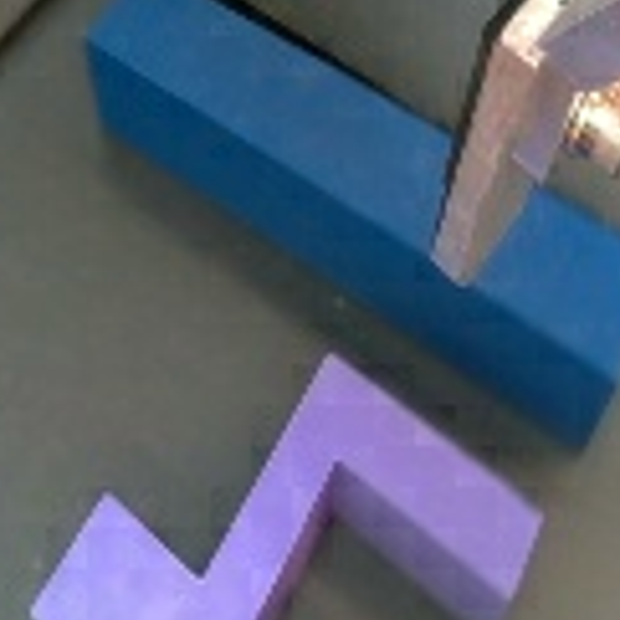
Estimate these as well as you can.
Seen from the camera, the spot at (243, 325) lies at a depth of 280 mm.
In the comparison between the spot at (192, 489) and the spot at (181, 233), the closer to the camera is the spot at (192, 489).
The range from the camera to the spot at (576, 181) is 292 mm.
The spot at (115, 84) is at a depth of 291 mm.
